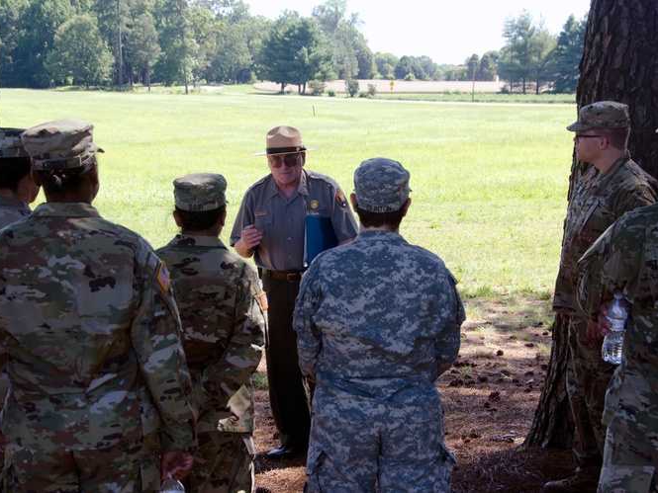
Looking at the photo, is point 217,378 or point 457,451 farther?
point 457,451

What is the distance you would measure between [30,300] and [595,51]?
12.5ft

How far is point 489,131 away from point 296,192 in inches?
1513

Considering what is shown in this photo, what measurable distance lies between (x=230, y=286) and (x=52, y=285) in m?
0.98

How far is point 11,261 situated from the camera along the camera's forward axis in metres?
2.87

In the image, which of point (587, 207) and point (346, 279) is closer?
point (346, 279)

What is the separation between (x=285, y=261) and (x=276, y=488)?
1483mm

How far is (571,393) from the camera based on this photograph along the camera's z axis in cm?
475

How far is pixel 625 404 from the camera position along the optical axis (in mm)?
3375

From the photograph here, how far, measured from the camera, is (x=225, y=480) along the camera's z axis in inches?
154

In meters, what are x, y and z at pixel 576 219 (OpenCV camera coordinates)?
(1.41, -0.15, 4.72)

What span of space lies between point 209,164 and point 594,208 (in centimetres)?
2412

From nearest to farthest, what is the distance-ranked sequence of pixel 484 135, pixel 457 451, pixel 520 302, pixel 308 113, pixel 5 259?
pixel 5 259 → pixel 457 451 → pixel 520 302 → pixel 484 135 → pixel 308 113

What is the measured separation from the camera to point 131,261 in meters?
2.93

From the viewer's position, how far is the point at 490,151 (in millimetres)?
32016

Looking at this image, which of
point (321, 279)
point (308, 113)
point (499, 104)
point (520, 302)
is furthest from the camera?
point (499, 104)

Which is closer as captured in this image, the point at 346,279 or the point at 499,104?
the point at 346,279

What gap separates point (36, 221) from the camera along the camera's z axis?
291 centimetres

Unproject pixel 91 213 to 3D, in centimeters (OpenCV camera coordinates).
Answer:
(-88, -12, 299)

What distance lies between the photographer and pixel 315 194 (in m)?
5.56

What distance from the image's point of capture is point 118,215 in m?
16.7

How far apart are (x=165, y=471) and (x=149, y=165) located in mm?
25408

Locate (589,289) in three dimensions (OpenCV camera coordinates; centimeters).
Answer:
(112, 19, 357)
